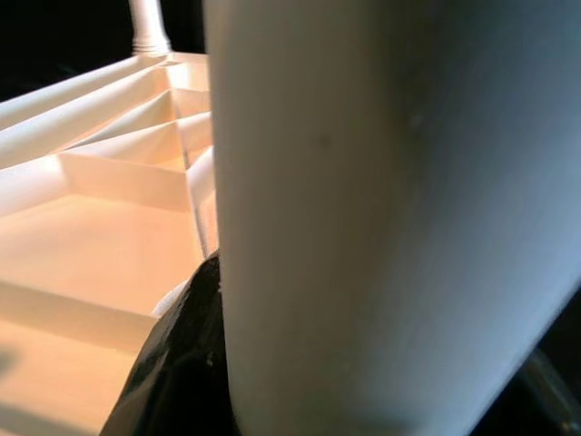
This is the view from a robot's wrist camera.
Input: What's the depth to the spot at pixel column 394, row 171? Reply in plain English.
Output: I'd estimate 4.2 centimetres.
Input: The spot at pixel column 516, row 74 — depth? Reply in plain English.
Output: Somewhere near 3.7 centimetres.
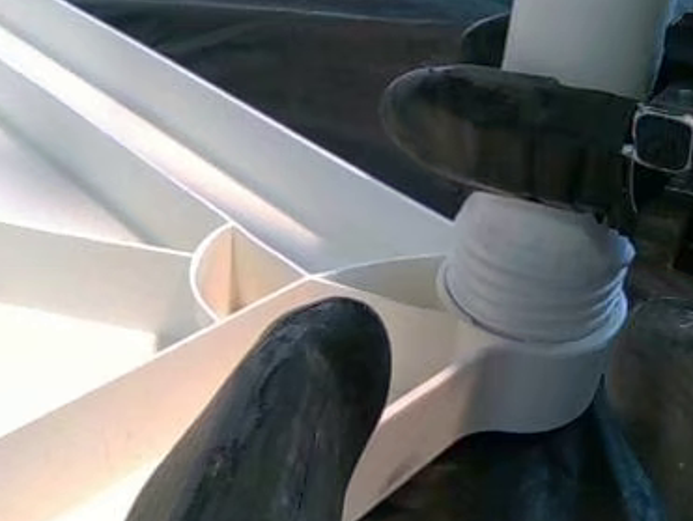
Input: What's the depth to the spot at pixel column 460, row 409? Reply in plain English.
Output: I'd estimate 19.7 centimetres.
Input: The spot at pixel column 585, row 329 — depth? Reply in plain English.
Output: Somewhere near 18.7 centimetres.
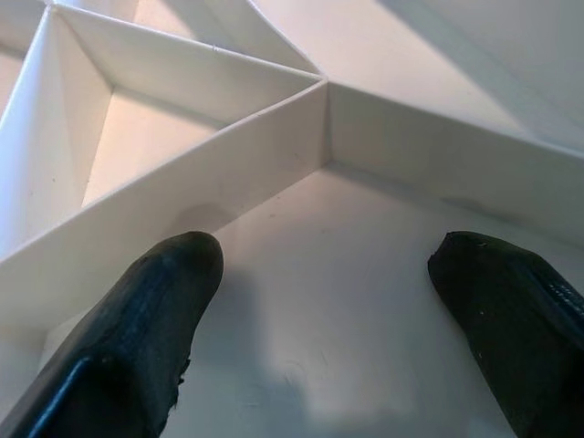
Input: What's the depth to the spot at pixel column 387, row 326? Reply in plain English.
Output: I'd estimate 9.6 centimetres.
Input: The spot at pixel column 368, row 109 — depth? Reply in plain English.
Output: Somewhere near 9.4 centimetres.
